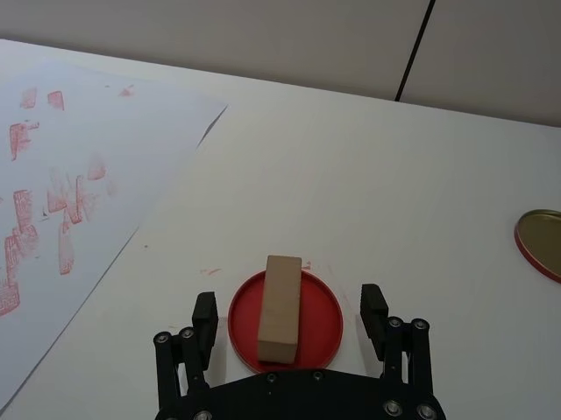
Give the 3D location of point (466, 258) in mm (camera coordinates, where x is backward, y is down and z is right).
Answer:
(-230, 33, 126)

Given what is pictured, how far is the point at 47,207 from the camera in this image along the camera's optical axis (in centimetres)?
23.6

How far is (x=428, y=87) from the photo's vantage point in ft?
1.065

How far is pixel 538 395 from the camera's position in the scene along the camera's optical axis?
17.7cm

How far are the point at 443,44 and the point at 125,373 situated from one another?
336 mm

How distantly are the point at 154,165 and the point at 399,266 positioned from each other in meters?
0.192

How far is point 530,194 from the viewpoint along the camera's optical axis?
26.9 centimetres

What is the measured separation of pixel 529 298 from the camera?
21.3cm

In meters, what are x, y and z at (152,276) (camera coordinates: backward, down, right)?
(-0.210, 0.041, -0.077)

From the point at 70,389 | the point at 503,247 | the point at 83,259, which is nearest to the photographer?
the point at 70,389

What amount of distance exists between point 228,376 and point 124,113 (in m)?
0.238

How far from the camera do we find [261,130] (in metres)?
0.297

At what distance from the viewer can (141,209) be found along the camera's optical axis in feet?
0.791

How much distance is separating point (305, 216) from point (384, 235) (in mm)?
56

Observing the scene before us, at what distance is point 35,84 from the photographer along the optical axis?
317mm

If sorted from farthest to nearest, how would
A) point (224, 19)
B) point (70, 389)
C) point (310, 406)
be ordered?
point (224, 19) → point (70, 389) → point (310, 406)

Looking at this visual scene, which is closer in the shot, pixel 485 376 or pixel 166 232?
pixel 485 376

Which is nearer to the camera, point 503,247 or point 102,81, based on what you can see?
point 503,247

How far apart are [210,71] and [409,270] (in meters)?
0.277

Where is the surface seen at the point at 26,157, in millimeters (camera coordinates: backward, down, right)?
(-262, -40, -194)

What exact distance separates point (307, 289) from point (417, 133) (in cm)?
18.6

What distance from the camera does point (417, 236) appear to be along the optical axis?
239mm
